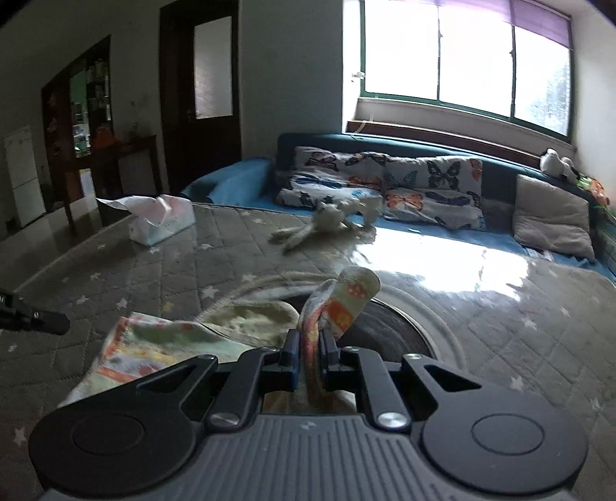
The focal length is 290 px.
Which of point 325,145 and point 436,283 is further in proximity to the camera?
point 325,145

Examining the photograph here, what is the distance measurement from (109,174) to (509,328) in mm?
3309

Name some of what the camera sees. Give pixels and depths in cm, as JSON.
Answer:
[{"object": "pale green garment", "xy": [154, 342], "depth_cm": 26.4}, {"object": "quilted tabletop", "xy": [185, 269], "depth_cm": 41.3}]

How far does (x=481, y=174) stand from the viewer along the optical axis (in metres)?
1.394

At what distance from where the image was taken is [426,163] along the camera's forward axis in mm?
1450

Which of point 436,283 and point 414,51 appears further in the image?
point 414,51

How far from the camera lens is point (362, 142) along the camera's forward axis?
63.85 inches

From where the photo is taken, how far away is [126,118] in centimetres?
216.2

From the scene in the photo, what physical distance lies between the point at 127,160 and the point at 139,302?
284.2cm

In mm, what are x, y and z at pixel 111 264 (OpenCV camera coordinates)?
(-351, -6, 429)

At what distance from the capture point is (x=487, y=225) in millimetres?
1423

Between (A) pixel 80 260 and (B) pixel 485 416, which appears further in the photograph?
(A) pixel 80 260

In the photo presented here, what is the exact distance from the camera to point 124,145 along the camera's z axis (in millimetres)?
1943

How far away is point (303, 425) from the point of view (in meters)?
0.055

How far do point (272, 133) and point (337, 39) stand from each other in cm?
82.2

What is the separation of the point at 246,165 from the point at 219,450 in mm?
1750

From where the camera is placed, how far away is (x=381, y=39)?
6.081 feet

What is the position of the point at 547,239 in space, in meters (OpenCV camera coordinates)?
(1.335, -0.154, 1.177)
